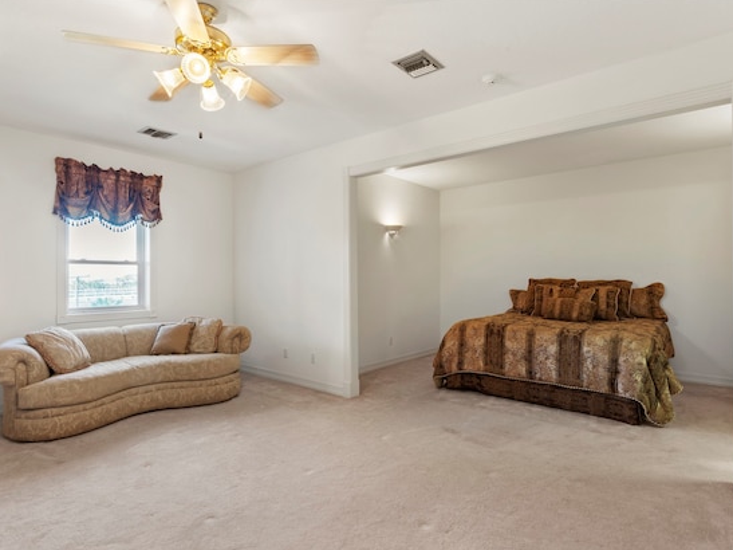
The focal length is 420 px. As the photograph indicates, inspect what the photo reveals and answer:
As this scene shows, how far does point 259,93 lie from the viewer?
8.81 ft

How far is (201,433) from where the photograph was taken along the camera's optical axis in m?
3.29

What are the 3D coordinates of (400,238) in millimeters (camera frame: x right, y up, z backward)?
(486, 538, -6150)

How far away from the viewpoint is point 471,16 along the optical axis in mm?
2288

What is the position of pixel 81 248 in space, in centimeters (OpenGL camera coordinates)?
(-303, 28, -444)

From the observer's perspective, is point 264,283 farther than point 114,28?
Yes

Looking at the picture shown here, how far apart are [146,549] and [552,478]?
223cm

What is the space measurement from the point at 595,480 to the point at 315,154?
3865 millimetres

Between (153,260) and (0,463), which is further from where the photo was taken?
(153,260)

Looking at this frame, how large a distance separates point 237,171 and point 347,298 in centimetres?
250

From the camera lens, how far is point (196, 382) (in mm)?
4000

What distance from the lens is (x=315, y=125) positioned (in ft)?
12.8

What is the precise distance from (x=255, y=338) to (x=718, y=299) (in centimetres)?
549

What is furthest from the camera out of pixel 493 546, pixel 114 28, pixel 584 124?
pixel 584 124

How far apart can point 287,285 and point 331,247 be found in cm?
86

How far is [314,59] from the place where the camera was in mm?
2295

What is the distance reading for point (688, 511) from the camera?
2171 mm

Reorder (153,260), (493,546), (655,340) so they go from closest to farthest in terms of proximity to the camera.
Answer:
1. (493,546)
2. (655,340)
3. (153,260)

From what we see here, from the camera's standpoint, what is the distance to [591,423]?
3528 millimetres

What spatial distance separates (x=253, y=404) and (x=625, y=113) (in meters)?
3.83

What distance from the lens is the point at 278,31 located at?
240cm

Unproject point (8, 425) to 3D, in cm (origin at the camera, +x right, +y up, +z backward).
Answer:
(-270, -114, -314)

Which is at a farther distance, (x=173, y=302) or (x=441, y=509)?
(x=173, y=302)
